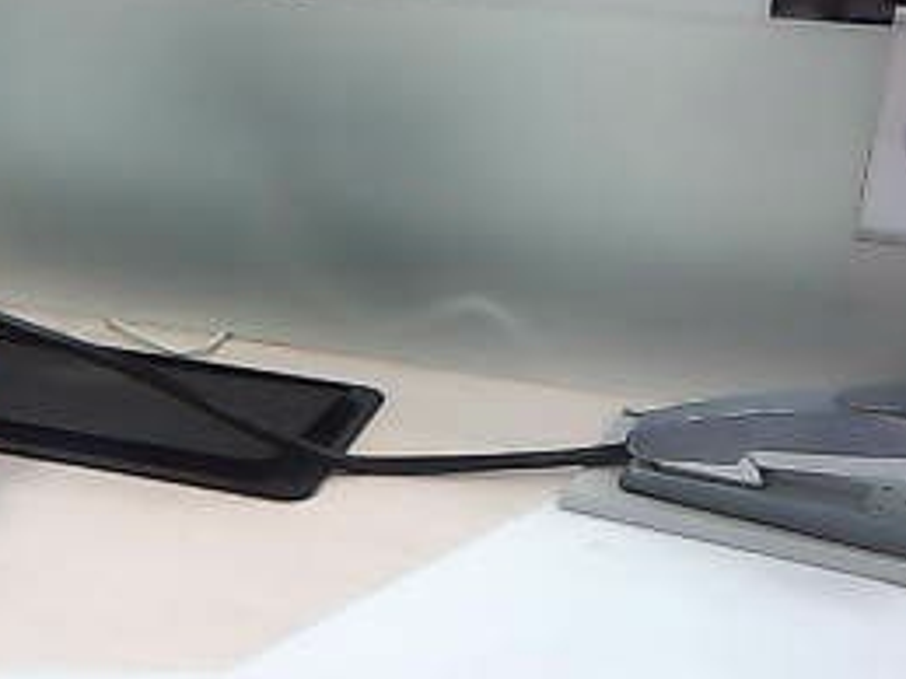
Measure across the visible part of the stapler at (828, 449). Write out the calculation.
Actual size ≈ 5.2 cm
Edge pixels: (809, 533), (843, 390)
Apparent size = sqrt((843 - 809)^2 + (533 - 390)^2) = 147 px
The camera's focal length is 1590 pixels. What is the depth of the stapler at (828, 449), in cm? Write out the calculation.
Distance from the camera = focal length * actual size / apparent size = 1590 * 5.2 / 147 = 56.2 cm
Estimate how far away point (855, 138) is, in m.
0.62
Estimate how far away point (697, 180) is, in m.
0.65
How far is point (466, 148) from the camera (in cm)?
68.3
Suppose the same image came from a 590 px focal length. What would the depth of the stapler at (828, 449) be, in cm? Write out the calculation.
Distance from the camera = focal length * actual size / apparent size = 590 * 5.2 / 147 = 20.9 cm
